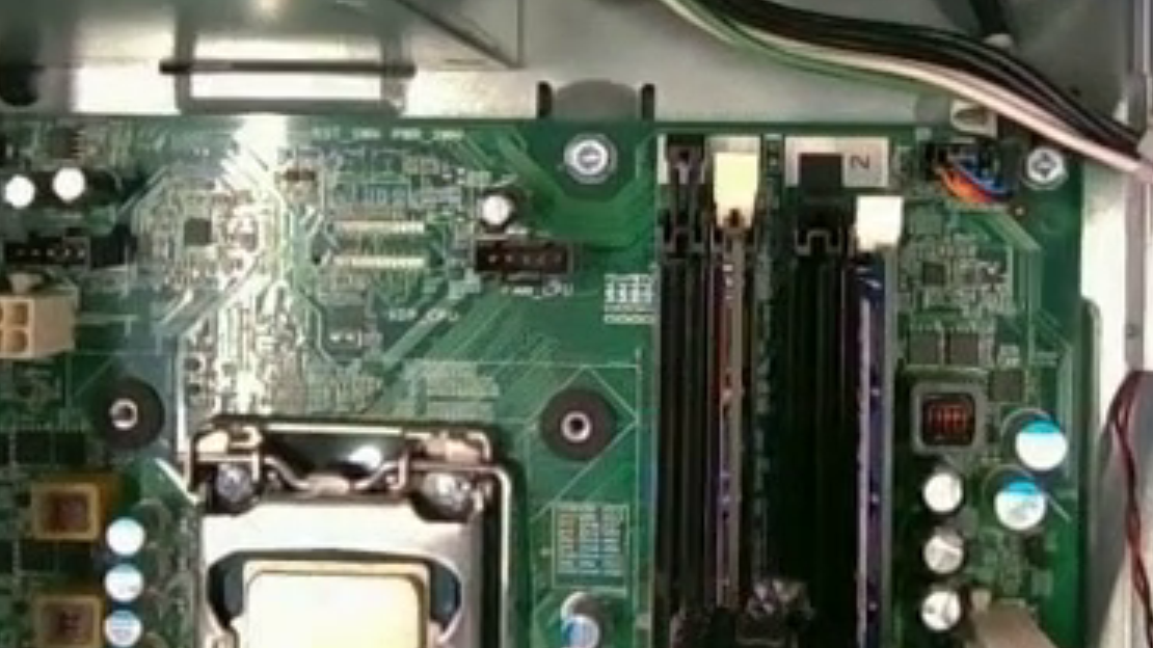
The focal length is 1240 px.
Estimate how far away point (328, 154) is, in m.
0.203
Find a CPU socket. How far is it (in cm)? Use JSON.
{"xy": [353, 540], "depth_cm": 19.6}
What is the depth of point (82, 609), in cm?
19.6
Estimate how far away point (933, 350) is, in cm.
19.6
